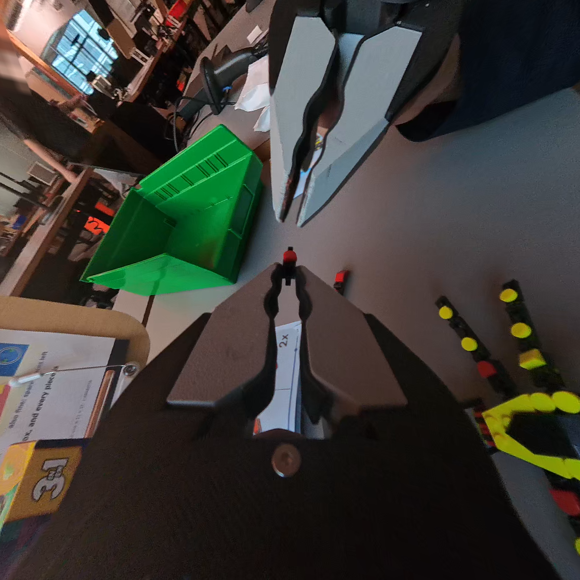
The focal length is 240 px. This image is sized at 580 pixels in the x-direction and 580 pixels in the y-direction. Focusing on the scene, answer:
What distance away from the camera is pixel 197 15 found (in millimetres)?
4483

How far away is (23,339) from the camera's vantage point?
0.246 m

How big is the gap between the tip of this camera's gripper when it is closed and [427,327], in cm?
11.8

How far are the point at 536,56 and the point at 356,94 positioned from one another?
6.94 inches

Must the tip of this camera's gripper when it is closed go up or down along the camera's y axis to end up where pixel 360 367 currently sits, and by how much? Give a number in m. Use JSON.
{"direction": "down", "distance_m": 0.038}

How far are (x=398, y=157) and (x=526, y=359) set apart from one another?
23.4 cm

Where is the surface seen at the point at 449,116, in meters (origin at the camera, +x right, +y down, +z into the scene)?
(0.139, -0.151, 0.211)

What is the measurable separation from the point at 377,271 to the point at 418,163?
12.5 centimetres

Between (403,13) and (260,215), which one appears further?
(260,215)

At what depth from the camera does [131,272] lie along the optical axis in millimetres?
330

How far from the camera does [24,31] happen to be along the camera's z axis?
4497 mm

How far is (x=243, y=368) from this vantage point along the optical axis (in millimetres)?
73

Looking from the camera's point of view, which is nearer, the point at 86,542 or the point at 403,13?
the point at 86,542

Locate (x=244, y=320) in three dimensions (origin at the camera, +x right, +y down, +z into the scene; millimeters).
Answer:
(-17, 12, 91)

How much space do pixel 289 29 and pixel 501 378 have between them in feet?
0.701

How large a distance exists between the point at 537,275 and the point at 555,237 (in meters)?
0.029

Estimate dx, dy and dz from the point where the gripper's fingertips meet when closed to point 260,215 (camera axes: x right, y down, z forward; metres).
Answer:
(-0.044, -0.099, 0.221)

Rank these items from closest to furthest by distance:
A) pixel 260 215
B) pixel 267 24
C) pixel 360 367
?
pixel 360 367 < pixel 260 215 < pixel 267 24

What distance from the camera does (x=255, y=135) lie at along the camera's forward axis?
1.451 feet

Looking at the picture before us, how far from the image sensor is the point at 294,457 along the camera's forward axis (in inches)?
2.03

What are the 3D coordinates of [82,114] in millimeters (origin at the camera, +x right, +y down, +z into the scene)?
(-2301, -1952, 2704)

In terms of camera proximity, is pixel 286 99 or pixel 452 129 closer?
pixel 286 99

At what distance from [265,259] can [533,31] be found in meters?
0.291

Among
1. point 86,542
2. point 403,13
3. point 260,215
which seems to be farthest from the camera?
point 260,215

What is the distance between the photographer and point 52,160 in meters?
1.982

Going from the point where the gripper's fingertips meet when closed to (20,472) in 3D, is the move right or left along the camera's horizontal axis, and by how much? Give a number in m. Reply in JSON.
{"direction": "left", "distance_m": 0.162}

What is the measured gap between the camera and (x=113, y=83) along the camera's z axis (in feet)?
9.171
